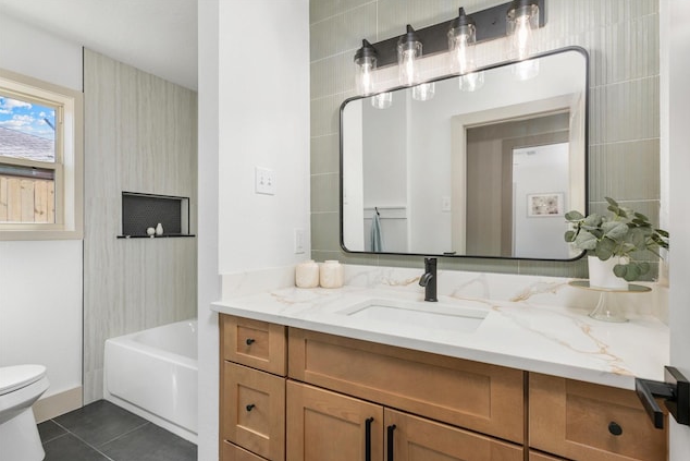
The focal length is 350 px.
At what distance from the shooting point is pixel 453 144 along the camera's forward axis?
145cm

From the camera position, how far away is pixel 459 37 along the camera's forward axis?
141 cm

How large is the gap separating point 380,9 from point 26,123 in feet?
7.56

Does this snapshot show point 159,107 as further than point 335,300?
Yes

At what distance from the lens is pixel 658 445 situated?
658 mm

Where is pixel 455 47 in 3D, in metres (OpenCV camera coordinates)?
(0.46, -0.75, 1.44)

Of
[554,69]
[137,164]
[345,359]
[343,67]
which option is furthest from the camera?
[137,164]

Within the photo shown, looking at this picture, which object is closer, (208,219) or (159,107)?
(208,219)

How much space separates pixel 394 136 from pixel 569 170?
28.2 inches

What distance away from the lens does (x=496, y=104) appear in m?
1.37

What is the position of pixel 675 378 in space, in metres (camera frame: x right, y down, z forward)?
(0.49, 0.22, 0.52)

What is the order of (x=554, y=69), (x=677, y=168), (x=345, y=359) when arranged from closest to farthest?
(x=677, y=168) < (x=345, y=359) < (x=554, y=69)

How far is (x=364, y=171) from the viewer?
5.57ft

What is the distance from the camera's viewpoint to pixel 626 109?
3.80 feet

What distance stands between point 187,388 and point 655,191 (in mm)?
2304

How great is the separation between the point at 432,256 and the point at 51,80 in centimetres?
260

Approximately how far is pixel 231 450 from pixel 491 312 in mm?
1076

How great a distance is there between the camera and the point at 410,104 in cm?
157

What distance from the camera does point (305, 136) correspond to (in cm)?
185

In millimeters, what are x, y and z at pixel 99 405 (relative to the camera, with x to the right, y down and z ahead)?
(-1677, 1197, 2402)

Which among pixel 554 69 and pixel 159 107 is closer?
pixel 554 69

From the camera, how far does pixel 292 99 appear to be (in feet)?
5.75

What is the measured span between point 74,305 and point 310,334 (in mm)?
2116
